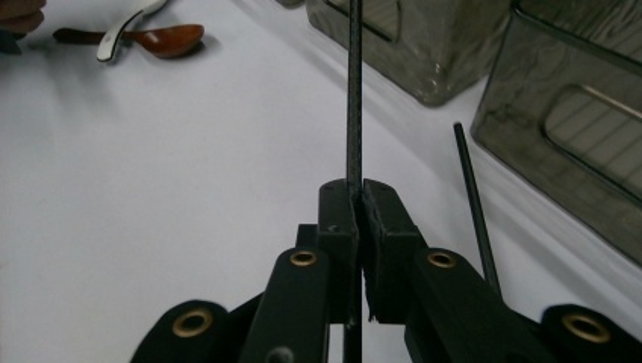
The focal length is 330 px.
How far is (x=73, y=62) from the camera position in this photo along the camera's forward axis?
31.2cm

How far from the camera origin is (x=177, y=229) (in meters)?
0.189

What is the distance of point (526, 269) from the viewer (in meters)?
0.148

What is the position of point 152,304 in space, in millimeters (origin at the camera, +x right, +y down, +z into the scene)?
(-85, 63, 166)

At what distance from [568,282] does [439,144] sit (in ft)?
0.298

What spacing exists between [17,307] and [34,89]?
216 millimetres

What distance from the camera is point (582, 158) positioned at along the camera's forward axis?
137 mm

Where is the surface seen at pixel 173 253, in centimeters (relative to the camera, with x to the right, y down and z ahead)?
(-8.1, 4.0, 18.1)

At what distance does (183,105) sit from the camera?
25.0cm

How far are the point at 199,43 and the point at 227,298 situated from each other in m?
0.235

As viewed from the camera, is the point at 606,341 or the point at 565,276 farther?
the point at 565,276

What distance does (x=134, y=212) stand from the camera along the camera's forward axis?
20.0 cm

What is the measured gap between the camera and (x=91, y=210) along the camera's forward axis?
207 mm

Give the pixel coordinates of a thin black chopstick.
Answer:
(353, 99)

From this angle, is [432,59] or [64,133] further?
[64,133]

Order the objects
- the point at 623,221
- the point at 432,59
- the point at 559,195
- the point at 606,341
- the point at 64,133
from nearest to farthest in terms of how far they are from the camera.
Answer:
the point at 606,341
the point at 623,221
the point at 559,195
the point at 432,59
the point at 64,133

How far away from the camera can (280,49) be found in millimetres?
270

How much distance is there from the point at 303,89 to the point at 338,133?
0.051 metres
